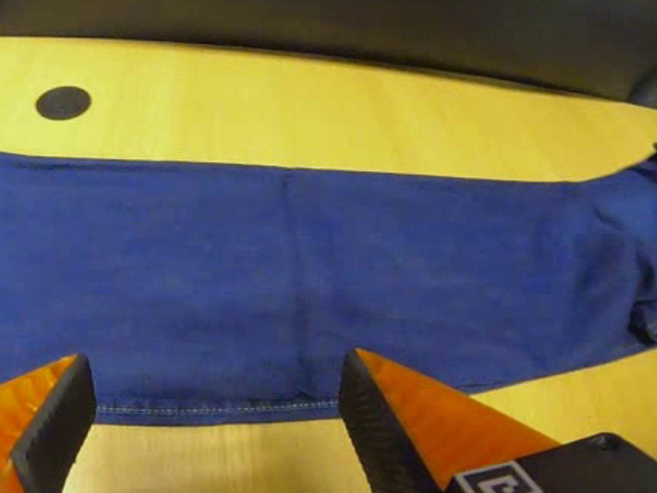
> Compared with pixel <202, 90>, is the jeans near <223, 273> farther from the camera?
no
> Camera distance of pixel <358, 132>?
44.4 centimetres
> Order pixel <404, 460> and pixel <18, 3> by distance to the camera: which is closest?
pixel <404, 460>
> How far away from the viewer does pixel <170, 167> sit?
35.2 centimetres
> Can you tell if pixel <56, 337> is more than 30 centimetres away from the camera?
no
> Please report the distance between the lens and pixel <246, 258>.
32.6 centimetres
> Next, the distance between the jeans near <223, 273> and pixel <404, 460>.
23.3 centimetres
